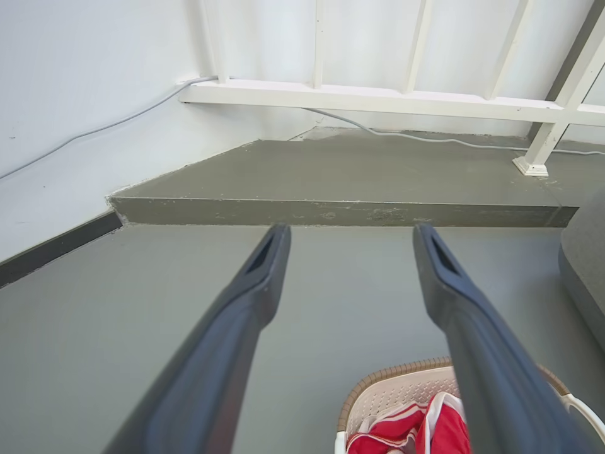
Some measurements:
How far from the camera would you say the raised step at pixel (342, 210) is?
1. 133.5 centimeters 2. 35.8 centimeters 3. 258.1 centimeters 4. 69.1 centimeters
4.
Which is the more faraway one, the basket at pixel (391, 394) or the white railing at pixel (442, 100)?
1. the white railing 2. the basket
1.
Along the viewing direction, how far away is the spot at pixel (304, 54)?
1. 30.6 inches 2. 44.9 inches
1.
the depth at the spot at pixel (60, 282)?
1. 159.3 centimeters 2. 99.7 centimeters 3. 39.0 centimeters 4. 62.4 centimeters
4.
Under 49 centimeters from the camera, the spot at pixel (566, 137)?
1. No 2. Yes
1.
